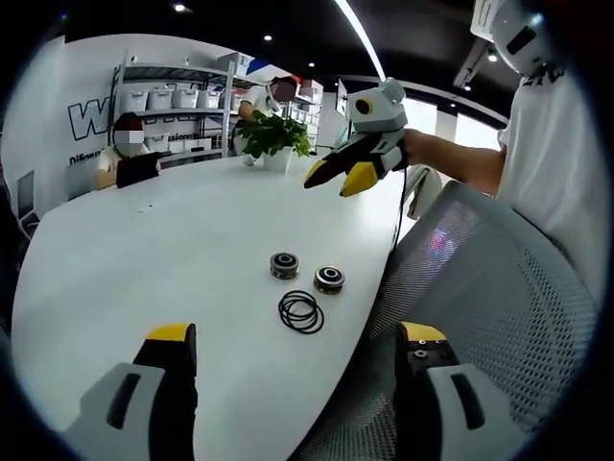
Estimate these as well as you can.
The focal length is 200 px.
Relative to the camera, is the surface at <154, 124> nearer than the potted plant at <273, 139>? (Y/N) N
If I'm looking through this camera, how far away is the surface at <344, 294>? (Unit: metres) The camera's distance to the surface at <344, 294> comes out to 0.26 meters.
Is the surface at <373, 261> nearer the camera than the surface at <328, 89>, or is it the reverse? Between the surface at <328, 89> and the surface at <373, 261>, the nearer to the camera turns out to be the surface at <373, 261>.
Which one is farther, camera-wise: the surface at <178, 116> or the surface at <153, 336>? Depth comparison of the surface at <178, 116> and the surface at <153, 336>: the farther is the surface at <178, 116>.
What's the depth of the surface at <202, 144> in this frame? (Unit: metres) The surface at <202, 144> sits 2.34 meters from the camera.
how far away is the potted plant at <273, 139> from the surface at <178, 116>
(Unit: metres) The real-world distance between the surface at <178, 116> and the potted plant at <273, 139> is approximately 2.27 meters.
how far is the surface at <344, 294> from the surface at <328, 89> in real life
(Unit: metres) The direct distance between the surface at <328, 89> and the surface at <344, 294> works out to 6.44 meters.
